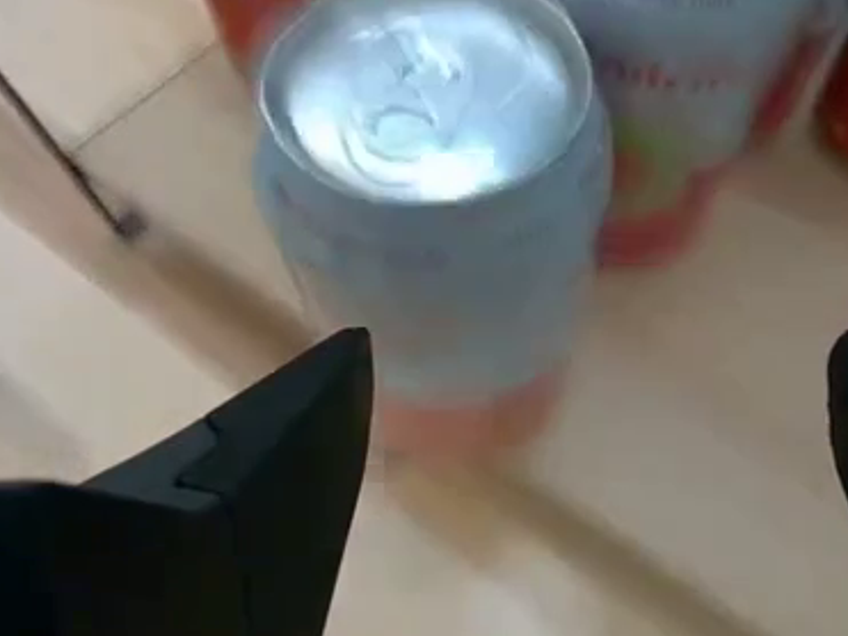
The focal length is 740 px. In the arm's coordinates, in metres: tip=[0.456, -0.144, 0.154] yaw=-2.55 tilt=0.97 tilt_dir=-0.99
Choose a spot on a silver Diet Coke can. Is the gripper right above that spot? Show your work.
Silver Diet Coke can: pixel (435, 152)
Spot straight below the gripper: (557, 574)
Error right in the picture ~ -0.027 m
Error up in the picture ~ 0.030 m
Picture right, in the arm's axes = (cos(yaw), sin(yaw)) = (cos(-2.55), sin(-2.55)) = (-0.830, -0.558)
Picture up, in the arm's axes = (-sin(yaw), cos(yaw)) = (0.558, -0.830)
Move = error right * picture right + error up * picture up = -0.027 * (-0.830, -0.558) + 0.030 * (0.558, -0.830) = (0.039, -0.010) m
New position = tip + move = (0.456, -0.144) + (0.039, -0.010) = (0.495, -0.154) m
Distance to move = sqrt(0.039**2 + (-0.010)**2) = 0.040 m
Lined up (within 0.02 m)? 0.040 >= 0.02, so no
